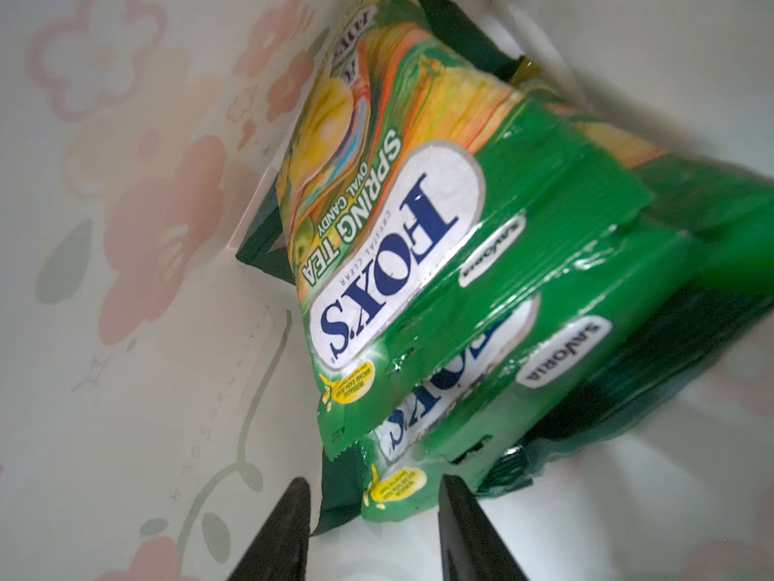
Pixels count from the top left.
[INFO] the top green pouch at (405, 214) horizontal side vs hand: Right.
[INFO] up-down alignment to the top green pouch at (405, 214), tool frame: Up: 6.2 centimetres.
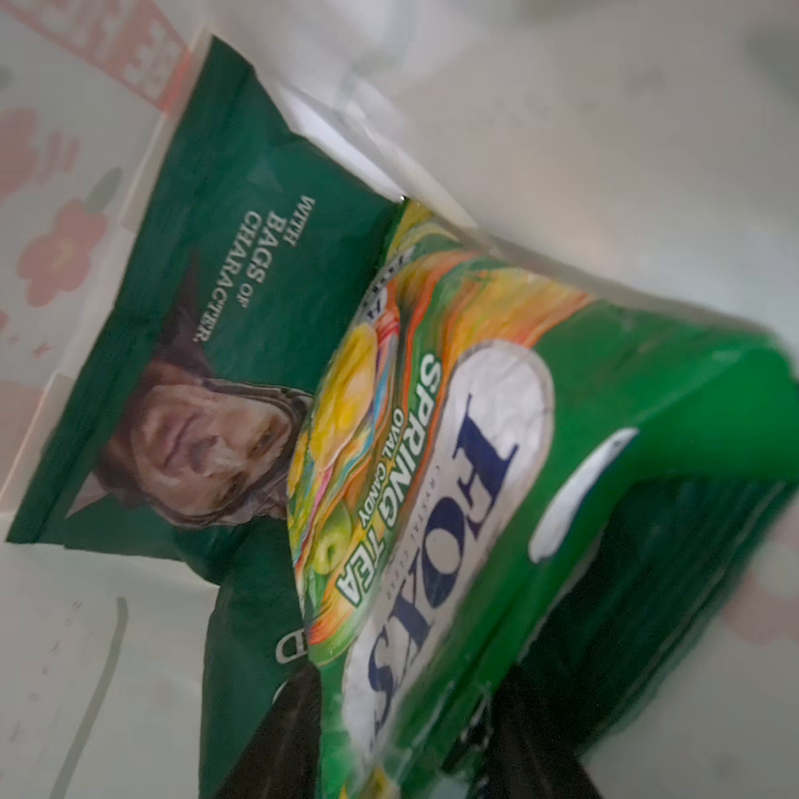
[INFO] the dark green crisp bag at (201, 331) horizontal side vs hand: Left.
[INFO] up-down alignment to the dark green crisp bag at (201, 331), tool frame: Up: 4.6 centimetres.
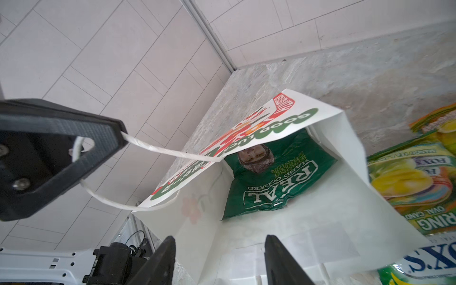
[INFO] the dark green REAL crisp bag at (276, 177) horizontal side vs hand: Right.
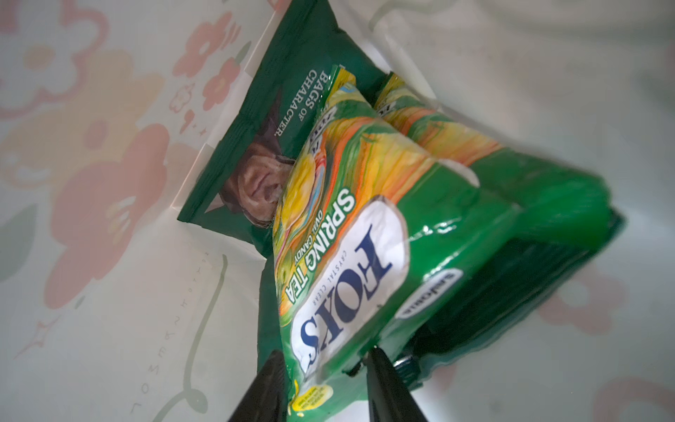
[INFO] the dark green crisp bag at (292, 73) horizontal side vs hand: Left.
